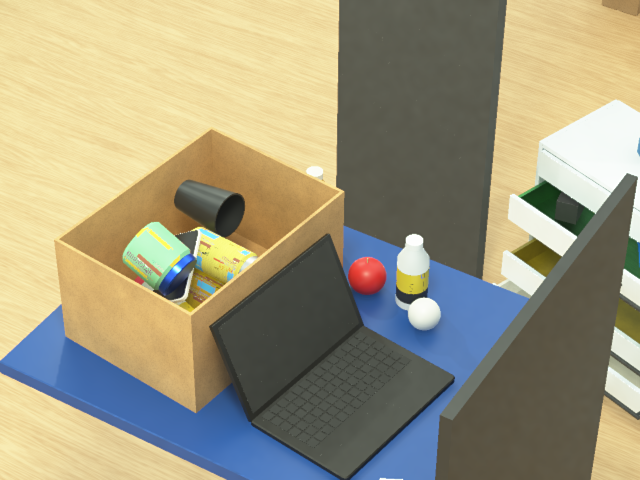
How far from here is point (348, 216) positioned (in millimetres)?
4462

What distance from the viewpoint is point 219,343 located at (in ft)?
9.311

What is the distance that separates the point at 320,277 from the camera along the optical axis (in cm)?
299.2

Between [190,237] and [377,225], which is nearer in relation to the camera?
[190,237]

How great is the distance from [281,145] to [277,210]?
169.8 centimetres

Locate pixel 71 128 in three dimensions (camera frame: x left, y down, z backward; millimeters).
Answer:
(690, -310, -4898)

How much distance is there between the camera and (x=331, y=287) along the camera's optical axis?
3.012 metres

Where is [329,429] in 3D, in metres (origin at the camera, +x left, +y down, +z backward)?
(-0.016, 0.309, -2.880)

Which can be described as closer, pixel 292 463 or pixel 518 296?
pixel 292 463

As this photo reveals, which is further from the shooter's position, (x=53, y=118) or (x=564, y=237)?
(x=53, y=118)

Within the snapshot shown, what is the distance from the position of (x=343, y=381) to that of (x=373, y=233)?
4.942ft

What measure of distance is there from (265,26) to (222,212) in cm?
227.3

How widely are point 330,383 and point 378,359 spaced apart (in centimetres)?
10.0

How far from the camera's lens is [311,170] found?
3.153m

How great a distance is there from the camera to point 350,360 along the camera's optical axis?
3.004 meters

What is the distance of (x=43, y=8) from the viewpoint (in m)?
5.361

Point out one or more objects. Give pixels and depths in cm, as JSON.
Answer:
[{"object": "laptop", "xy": [321, 366], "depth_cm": 299.2}, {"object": "ball", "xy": [424, 314], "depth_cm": 304.3}]

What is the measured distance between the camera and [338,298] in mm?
3025
